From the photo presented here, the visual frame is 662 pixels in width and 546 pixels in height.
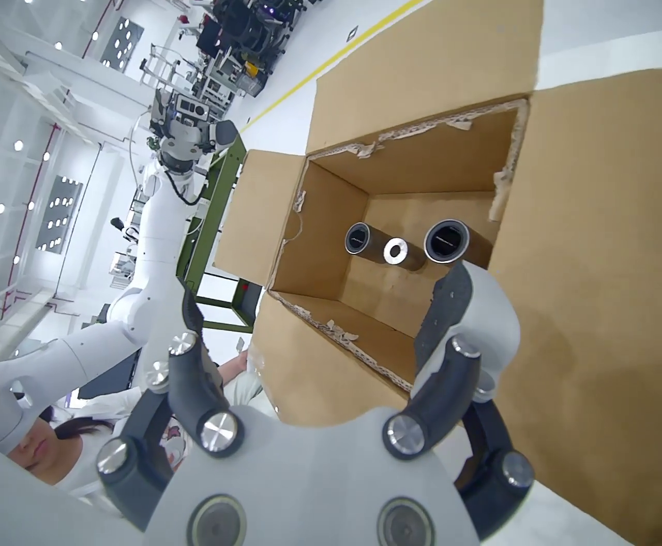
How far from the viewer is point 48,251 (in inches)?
197.95

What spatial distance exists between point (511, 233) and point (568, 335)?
0.065 metres

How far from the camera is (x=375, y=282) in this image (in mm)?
427

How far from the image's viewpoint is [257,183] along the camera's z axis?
1.397 ft

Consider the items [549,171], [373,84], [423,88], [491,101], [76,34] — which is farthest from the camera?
[76,34]

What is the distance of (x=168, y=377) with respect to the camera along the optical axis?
74mm

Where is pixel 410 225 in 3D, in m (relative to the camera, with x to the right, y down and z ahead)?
(0.144, -0.060, 0.393)

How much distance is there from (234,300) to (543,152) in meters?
1.249

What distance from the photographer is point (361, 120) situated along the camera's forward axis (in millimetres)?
290

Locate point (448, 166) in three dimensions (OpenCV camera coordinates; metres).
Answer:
(0.148, -0.113, 0.280)

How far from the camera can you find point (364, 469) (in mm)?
54

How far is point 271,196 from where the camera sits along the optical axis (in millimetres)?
413

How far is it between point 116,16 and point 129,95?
1771 millimetres

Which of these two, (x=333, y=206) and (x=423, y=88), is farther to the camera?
(x=333, y=206)

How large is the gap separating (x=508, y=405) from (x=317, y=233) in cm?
34.7

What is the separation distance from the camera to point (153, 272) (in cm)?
49.5

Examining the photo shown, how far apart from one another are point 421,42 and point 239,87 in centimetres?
478.1

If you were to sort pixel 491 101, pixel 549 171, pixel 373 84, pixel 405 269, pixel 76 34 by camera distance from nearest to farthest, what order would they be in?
pixel 549 171
pixel 491 101
pixel 373 84
pixel 405 269
pixel 76 34

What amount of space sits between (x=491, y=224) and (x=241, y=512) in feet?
1.155

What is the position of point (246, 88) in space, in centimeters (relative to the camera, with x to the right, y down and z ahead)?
(-120.6, -283.7, 389.3)

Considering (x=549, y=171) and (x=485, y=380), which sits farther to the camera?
(x=549, y=171)

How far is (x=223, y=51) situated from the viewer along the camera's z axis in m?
3.543

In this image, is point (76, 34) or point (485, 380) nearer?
point (485, 380)
